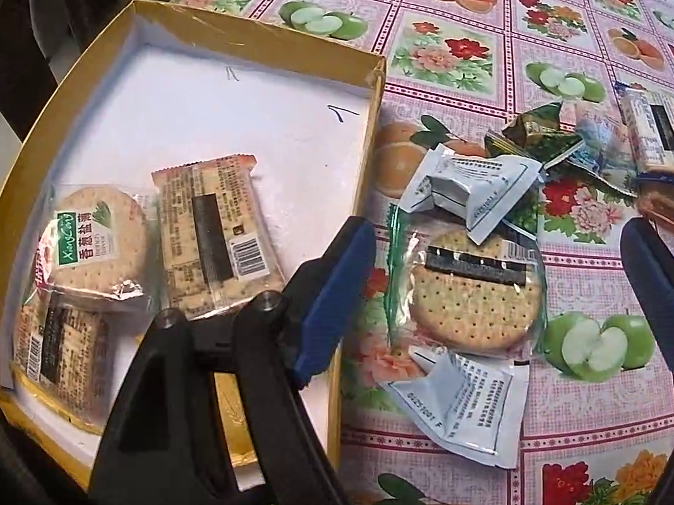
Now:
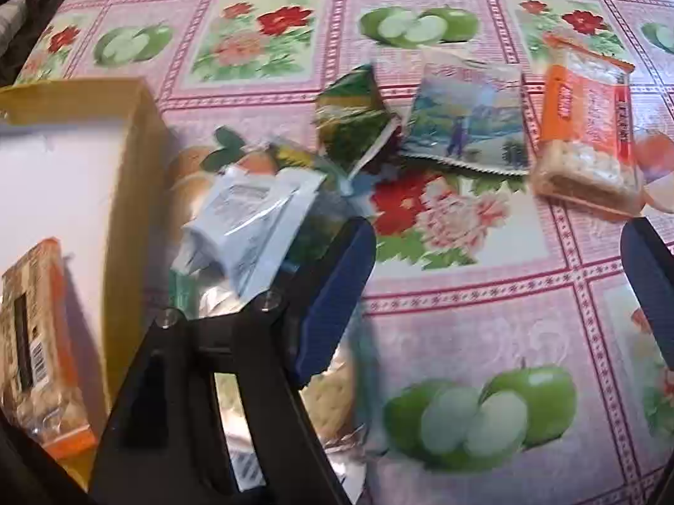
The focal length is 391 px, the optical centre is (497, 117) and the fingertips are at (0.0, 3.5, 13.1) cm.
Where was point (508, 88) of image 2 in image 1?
[627, 141]
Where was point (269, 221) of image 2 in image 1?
[508, 184]
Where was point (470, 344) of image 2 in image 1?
[598, 293]
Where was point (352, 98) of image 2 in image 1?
[547, 121]
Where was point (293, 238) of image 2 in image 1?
[510, 201]
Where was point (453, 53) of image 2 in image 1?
[594, 108]
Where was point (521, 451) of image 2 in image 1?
[620, 372]
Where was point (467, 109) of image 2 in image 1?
[605, 146]
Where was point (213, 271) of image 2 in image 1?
[436, 213]
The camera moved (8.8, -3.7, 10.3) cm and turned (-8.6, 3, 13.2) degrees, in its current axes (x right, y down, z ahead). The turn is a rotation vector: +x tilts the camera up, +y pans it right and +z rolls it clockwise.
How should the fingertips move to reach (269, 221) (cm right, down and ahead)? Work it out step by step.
Match in image 1: (508, 184)
Lens distortion: too large to triangulate
Depth by eye: about 13.0 cm
Right of the camera: about -8.9 cm
Down from the camera: about 4.1 cm
From the fingertips = (right, down, depth) - fingertips = (-8.9, 4.1, 13.0) - (0.0, 3.5, 13.1) = (-8.9, 0.6, -0.1) cm
Between the fingers? no
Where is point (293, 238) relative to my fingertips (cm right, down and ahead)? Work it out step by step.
Match in image 1: (510, 201)
Lens distortion: too large to triangulate
Depth by eye: about 14.2 cm
Right of the camera: about -8.6 cm
Down from the camera: about 5.1 cm
From the fingertips = (right, down, depth) - fingertips = (-8.6, 5.1, 14.2) - (0.0, 3.5, 13.1) = (-8.6, 1.6, 1.1) cm
Between the fingers? no
